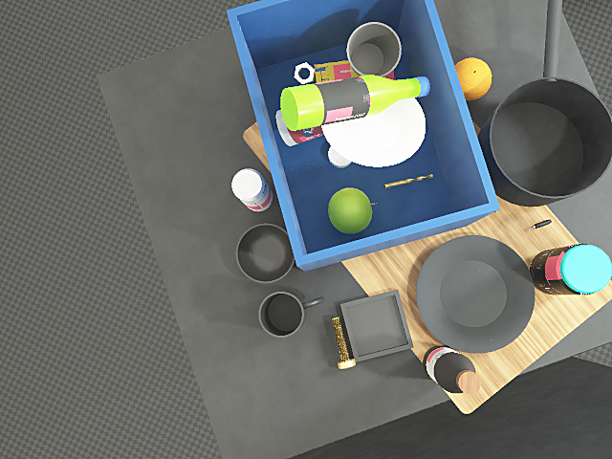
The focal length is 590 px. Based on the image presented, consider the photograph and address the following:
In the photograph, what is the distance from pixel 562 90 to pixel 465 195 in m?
0.253

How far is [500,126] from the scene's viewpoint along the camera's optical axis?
106.8 centimetres

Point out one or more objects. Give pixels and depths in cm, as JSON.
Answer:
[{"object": "tray", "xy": [377, 325], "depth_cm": 104.3}, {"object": "can", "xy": [252, 189], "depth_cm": 94.7}, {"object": "bottle", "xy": [345, 99], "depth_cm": 83.3}]

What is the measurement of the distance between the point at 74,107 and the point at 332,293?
139.0 cm

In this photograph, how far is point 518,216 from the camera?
3.456ft

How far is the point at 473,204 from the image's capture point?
3.020 feet

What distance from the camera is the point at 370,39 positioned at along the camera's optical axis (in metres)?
0.987

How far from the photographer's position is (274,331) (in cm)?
99.0

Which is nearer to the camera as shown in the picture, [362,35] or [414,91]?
[414,91]

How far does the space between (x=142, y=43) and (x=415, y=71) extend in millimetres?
1294

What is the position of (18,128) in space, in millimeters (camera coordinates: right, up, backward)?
(-986, 346, -2028)

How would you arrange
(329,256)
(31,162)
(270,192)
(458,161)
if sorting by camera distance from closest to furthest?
1. (329,256)
2. (458,161)
3. (270,192)
4. (31,162)

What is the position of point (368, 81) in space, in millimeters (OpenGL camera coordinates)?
(90, 213, -853)

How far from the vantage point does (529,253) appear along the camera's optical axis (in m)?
1.046

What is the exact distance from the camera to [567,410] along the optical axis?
1266 millimetres

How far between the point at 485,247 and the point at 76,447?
1.522 metres

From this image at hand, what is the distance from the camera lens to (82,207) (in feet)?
6.520

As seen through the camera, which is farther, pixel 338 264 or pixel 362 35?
pixel 338 264
